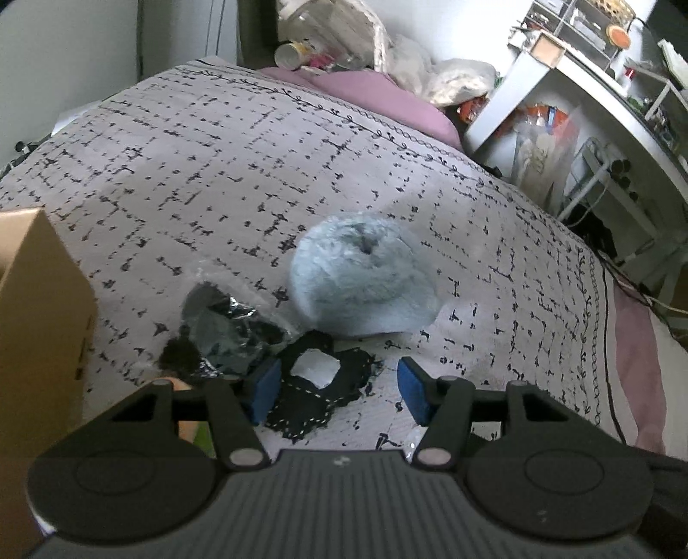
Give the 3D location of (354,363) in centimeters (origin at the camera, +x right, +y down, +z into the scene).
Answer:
(0.8, 4.4, 18.5)

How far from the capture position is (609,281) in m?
0.351

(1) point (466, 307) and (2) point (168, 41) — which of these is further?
(2) point (168, 41)

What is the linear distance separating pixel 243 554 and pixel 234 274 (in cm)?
20.5

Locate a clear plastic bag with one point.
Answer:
[219, 332]

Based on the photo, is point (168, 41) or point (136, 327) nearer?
point (136, 327)

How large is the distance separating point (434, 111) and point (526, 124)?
13.52 inches

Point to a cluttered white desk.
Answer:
[596,83]

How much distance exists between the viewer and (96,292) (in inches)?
7.26

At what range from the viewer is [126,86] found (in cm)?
100.2

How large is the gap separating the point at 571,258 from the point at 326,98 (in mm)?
398

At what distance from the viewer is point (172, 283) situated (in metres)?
0.206

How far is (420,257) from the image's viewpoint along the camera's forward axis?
19.0 cm

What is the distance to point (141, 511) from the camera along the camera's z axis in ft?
0.123

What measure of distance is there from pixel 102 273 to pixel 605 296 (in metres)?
0.566

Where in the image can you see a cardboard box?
(39, 323)

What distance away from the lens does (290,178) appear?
286 millimetres

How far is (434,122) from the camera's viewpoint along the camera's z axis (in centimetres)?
44.7

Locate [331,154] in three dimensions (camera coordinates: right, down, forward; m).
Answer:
(-0.010, -0.142, 0.321)

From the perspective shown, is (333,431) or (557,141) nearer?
(333,431)

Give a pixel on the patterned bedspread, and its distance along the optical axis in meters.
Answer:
[206,163], 0.274 meters

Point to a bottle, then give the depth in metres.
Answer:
(301, 50), 0.511 metres
